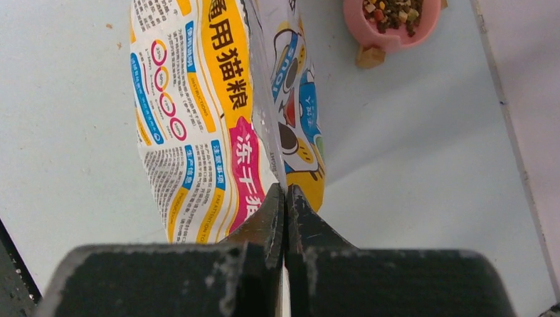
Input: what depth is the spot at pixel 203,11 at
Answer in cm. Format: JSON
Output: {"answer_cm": 18.1}
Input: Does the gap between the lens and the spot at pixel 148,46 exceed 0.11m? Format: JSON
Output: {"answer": true}
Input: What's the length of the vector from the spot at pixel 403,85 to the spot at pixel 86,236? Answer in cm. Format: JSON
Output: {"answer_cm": 47.3}
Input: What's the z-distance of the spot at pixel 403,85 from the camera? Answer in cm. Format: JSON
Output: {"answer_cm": 45.8}
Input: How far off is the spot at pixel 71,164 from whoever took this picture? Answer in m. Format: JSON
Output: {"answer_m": 0.359}
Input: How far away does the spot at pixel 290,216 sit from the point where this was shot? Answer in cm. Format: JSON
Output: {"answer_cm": 10.1}
